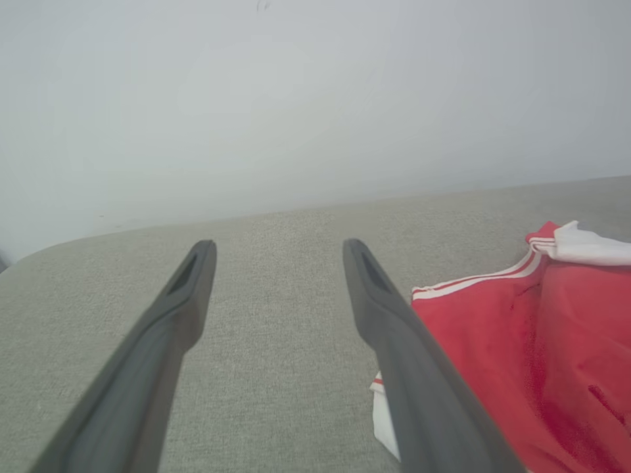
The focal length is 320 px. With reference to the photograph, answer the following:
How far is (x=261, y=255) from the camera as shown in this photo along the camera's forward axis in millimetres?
353

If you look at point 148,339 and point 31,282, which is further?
point 31,282

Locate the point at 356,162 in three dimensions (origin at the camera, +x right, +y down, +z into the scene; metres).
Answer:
(0.077, -0.142, 0.611)

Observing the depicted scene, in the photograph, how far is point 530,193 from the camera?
1.462 ft

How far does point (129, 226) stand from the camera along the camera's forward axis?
63.3cm

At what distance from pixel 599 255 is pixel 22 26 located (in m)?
0.75

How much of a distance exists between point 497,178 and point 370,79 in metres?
0.34

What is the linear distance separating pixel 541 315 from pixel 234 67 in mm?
512

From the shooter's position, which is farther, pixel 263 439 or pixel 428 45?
pixel 428 45

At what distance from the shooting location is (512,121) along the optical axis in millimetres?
601

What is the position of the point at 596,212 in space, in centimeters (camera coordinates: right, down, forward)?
(33.1, -2.8, 38.7)

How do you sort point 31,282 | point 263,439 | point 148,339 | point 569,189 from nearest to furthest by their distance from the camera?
1. point 148,339
2. point 263,439
3. point 31,282
4. point 569,189

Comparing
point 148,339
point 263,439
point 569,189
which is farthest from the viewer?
point 569,189

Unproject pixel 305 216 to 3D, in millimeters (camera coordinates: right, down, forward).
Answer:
(-14, -28, 432)

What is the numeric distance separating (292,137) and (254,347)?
0.42 metres

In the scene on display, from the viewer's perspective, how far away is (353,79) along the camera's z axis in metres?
0.53

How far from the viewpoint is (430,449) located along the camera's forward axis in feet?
0.19

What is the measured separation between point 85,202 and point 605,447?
754 millimetres

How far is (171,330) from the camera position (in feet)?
0.23

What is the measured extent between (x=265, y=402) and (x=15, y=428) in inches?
7.11

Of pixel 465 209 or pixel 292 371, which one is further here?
pixel 465 209

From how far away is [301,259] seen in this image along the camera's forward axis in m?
0.34

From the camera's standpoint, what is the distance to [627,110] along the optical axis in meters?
0.61
